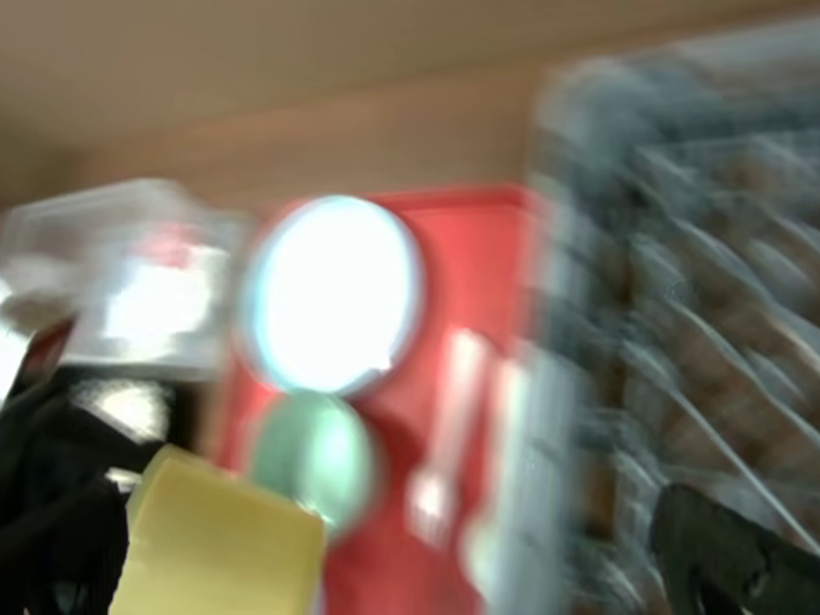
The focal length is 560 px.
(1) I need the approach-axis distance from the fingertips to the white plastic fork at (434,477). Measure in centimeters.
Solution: about 24.7 cm
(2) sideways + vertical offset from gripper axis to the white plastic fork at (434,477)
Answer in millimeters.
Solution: 32 mm to the right, then 213 mm down
